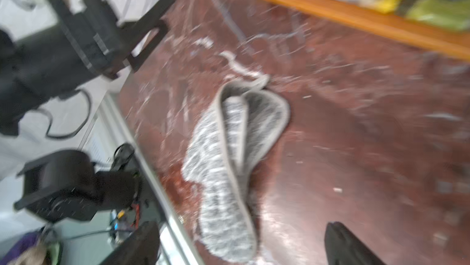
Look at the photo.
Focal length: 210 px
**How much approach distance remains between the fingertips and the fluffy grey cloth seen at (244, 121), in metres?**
Around 0.139 m forward.

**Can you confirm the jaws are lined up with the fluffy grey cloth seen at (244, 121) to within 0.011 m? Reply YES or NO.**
NO

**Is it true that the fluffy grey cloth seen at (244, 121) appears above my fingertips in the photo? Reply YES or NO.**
YES.

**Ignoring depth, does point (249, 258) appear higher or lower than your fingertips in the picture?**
Point (249, 258) is lower in the picture.

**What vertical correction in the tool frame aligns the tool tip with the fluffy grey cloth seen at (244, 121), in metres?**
You'd move 0.024 m down.

